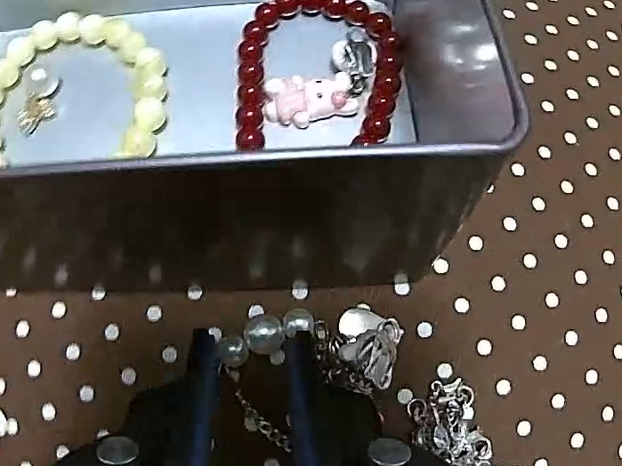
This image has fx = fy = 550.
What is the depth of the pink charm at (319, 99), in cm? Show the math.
Physical size ≈ 2.5 cm
Endpoints: (265, 104), (354, 97)
Apparent size = √((354 - 265)² + (104 - 97)²) = 89 px
Distance = focal length × physical size / apparent size = 550 × 2.5 / 89 = 15.4 cm
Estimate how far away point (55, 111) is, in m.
0.158
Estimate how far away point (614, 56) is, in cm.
15.5
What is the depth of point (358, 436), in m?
0.084
